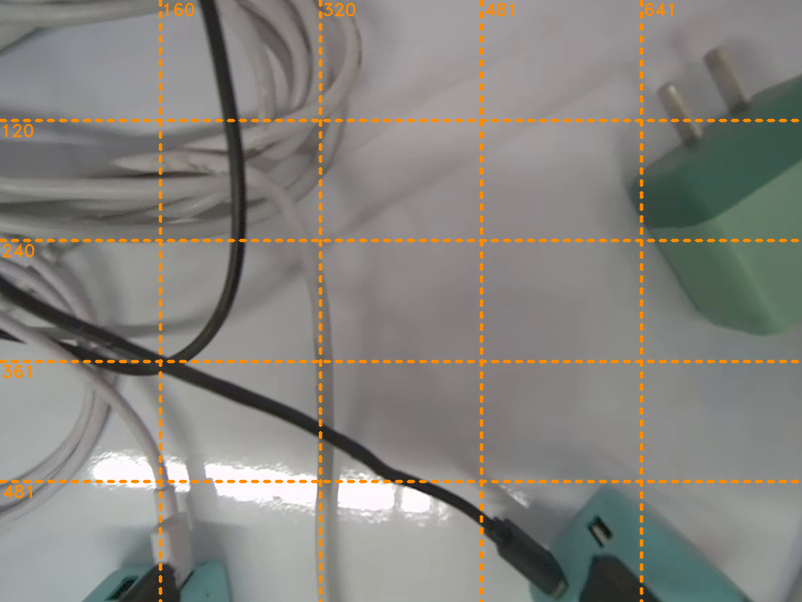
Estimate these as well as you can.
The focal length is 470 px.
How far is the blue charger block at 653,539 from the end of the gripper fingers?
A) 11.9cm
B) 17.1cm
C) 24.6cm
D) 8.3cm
D
